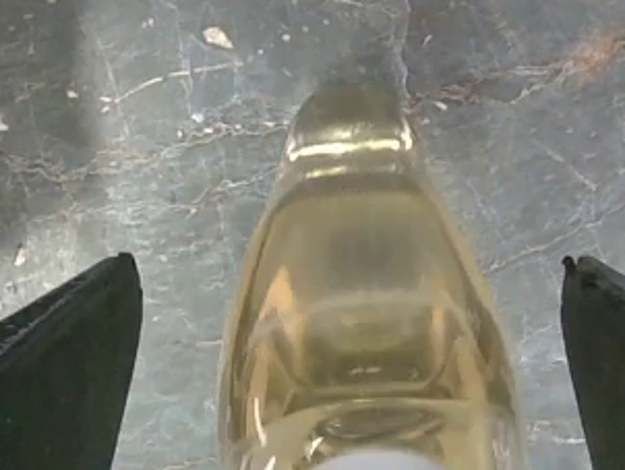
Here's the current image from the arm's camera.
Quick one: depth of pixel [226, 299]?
~285 mm

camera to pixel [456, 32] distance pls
~254 mm

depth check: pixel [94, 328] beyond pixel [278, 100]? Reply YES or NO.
NO

